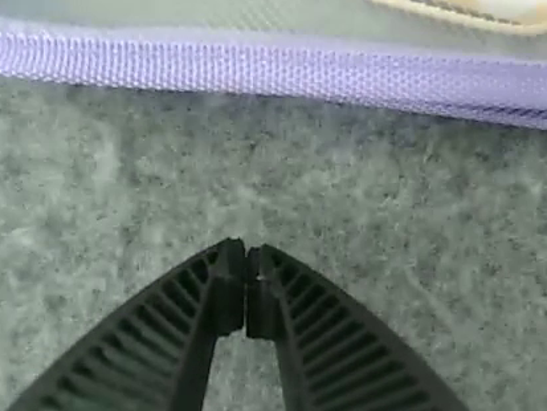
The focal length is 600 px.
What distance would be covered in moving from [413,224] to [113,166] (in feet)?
0.237

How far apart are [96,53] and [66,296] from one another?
57 mm

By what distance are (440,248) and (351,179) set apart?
0.026m

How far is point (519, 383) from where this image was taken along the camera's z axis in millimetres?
142

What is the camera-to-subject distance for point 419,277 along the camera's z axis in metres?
0.142

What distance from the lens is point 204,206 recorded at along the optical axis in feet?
0.467

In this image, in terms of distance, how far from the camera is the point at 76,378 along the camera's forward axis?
3.59 inches

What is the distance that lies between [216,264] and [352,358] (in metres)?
0.034

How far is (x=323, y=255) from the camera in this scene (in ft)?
0.467

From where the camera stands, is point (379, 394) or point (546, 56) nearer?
point (379, 394)

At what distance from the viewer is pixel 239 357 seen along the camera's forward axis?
0.142 metres

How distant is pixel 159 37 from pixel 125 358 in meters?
0.071

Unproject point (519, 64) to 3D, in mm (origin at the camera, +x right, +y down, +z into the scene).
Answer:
(54, -31, 131)

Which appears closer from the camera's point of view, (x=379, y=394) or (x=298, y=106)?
(x=379, y=394)

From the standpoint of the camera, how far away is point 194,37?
0.436 ft

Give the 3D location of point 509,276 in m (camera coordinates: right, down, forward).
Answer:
(0.055, 0.016, 0.142)

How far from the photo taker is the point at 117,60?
0.128m

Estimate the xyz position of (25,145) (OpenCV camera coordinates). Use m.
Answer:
(-0.059, -0.014, 0.142)

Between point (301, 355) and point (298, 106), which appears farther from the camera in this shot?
point (298, 106)

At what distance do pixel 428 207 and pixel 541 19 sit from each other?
5.1cm

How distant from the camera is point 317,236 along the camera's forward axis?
142 millimetres
